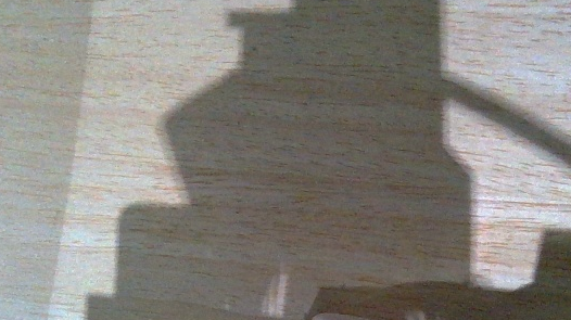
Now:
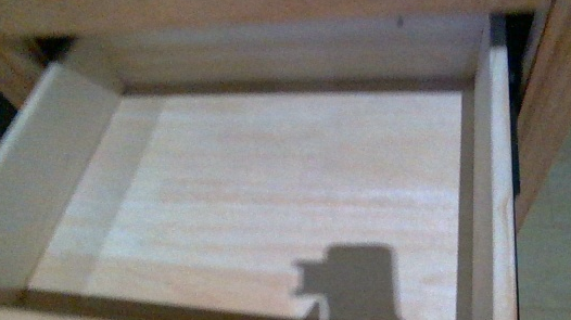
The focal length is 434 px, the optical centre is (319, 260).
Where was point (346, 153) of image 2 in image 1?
out of view
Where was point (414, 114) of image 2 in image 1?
out of view
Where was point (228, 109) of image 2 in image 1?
out of view
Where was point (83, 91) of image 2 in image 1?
out of view
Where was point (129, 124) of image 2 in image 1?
out of view
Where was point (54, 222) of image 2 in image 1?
out of view
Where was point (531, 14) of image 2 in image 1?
out of view
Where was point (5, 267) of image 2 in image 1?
out of view
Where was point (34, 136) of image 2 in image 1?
out of view
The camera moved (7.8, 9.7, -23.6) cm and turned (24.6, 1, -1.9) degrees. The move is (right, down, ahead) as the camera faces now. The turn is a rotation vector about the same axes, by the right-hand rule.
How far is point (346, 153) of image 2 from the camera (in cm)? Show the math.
Same point in image 1: out of view, so can't triangulate
Depth ≈ 35.4 cm
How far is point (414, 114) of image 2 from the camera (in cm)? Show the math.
Same point in image 1: out of view, so can't triangulate
Depth ≈ 36.0 cm
